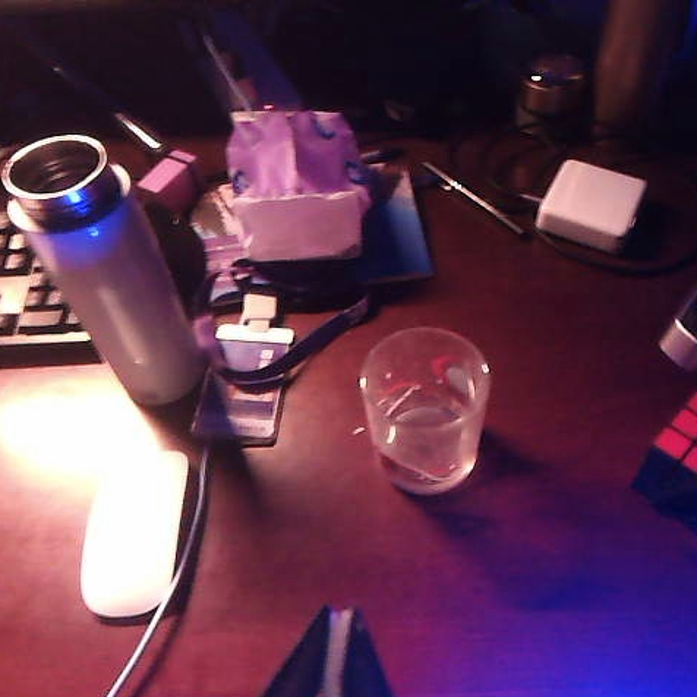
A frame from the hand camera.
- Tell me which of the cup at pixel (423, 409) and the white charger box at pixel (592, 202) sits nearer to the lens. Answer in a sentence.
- Comparing the cup at pixel (423, 409) and the white charger box at pixel (592, 202), the smaller distance from the camera belongs to the cup.
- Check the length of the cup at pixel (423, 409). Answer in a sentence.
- The longest side of the cup at pixel (423, 409) is approximately 11.3 centimetres.
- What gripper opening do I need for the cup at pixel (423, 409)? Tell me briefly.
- The width of the cup at pixel (423, 409) is 7.8 centimetres.
